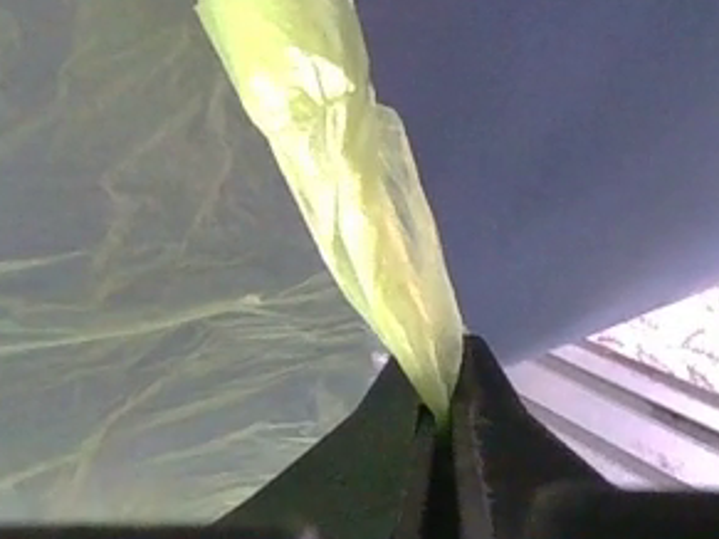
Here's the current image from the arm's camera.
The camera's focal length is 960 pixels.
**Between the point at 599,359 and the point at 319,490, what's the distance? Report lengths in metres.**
around 0.362 metres

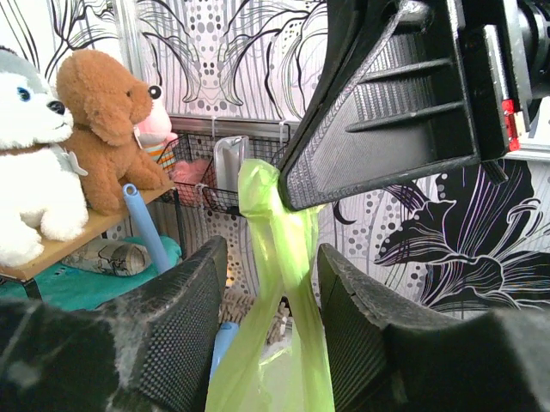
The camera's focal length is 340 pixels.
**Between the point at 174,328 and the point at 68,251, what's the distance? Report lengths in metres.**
around 0.416 metres

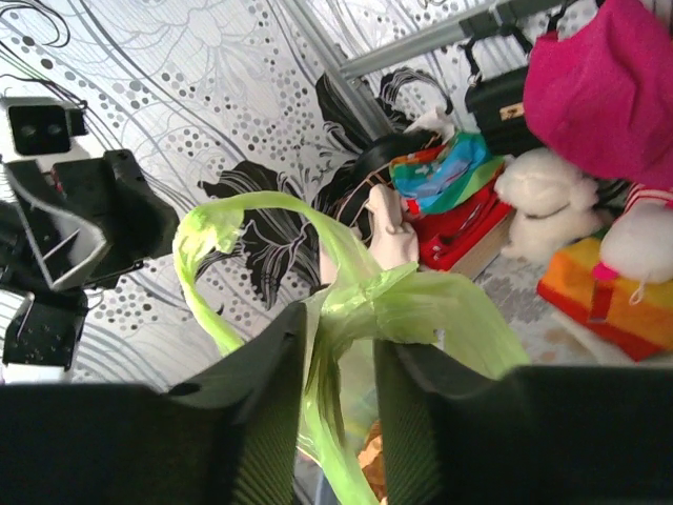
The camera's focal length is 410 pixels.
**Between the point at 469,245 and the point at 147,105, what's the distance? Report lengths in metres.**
around 0.654 metres

